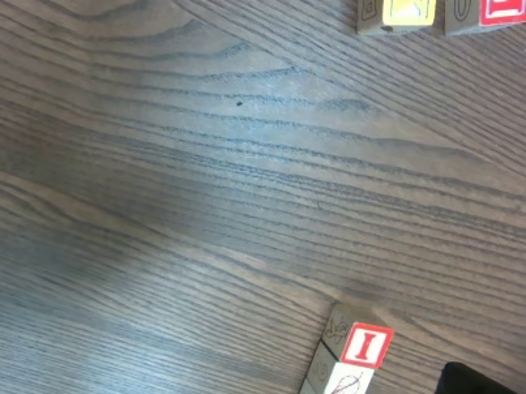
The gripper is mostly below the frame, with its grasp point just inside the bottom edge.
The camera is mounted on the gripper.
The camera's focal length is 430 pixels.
Q: Aligning with the pale block at x=394, y=18. Lateral correction? Vertical correction?
A: 10 centimeters right, then 8 centimeters up
